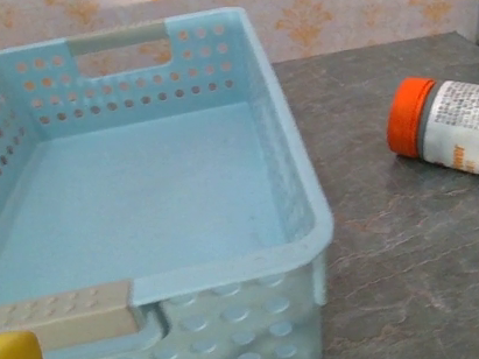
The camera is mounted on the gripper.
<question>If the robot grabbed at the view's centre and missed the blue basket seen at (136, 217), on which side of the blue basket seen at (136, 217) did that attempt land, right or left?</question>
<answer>right</answer>
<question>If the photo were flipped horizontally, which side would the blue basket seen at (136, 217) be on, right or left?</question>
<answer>right</answer>
